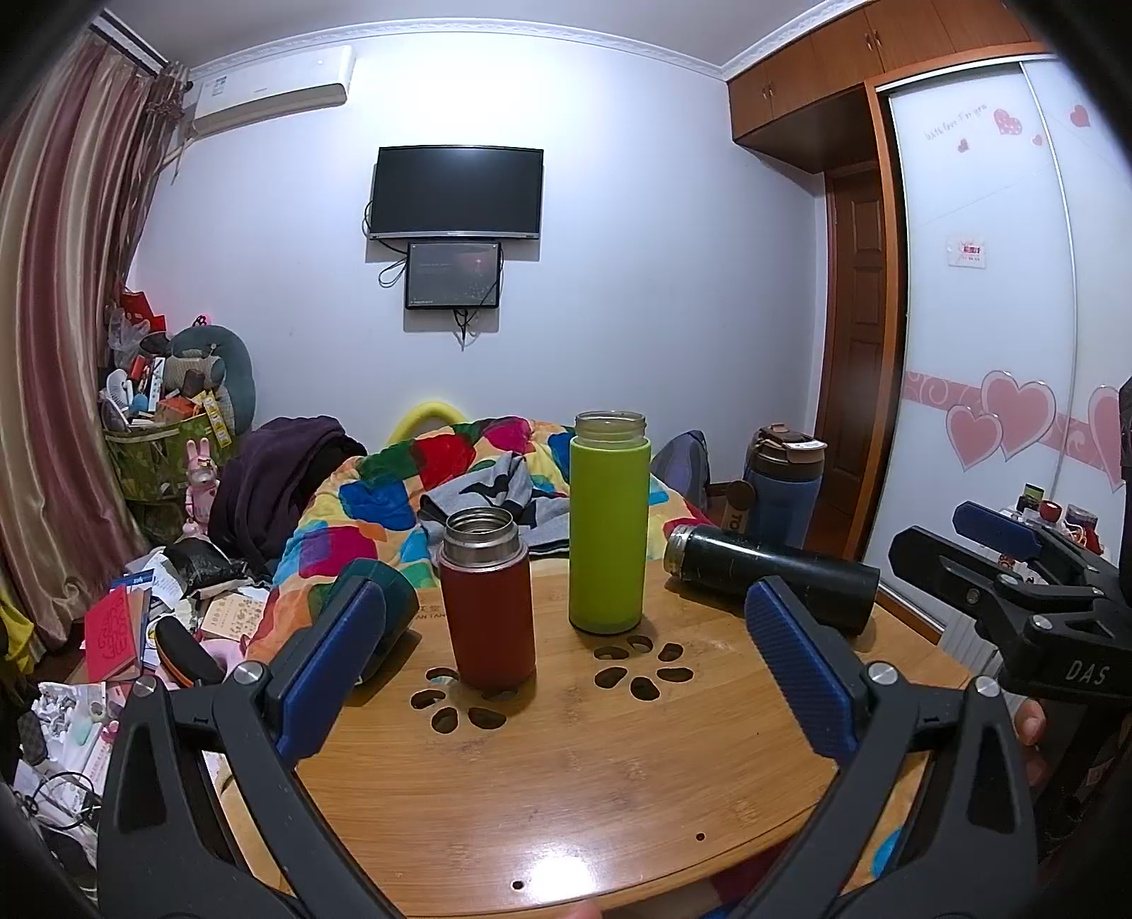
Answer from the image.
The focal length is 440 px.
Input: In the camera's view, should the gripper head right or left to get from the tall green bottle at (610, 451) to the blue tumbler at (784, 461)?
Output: right
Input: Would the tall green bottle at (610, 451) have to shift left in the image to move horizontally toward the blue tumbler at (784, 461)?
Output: no
